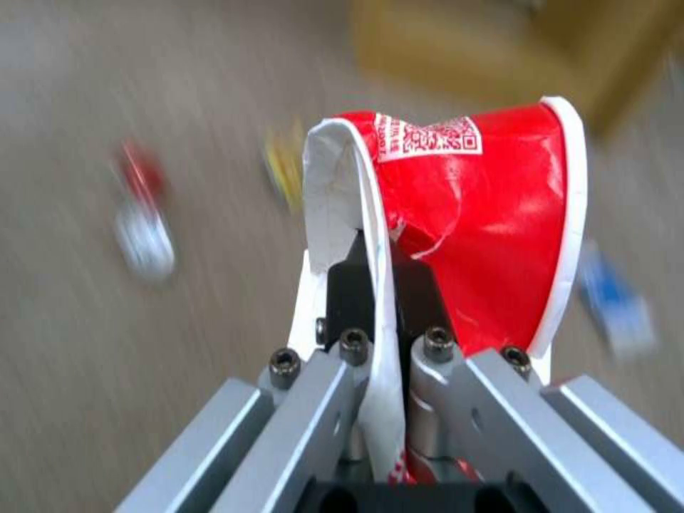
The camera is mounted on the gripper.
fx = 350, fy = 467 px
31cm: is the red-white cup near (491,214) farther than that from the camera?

No.

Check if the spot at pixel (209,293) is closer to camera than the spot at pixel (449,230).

No.

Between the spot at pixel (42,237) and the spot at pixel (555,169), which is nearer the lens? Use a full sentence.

Between the spot at pixel (555,169) and the spot at pixel (42,237), the lens is nearest to the spot at pixel (555,169).

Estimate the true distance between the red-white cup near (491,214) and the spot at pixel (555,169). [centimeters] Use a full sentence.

A straight line from the red-white cup near (491,214) to the spot at pixel (555,169) would be 3.1cm long.

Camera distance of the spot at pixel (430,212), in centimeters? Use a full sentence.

The spot at pixel (430,212) has a depth from the camera of 15.3cm.

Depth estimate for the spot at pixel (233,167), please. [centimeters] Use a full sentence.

In camera coordinates, the spot at pixel (233,167) has a depth of 51.7cm.

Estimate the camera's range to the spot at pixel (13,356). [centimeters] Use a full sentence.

Measured from the camera, the spot at pixel (13,356) is 32.4cm away.

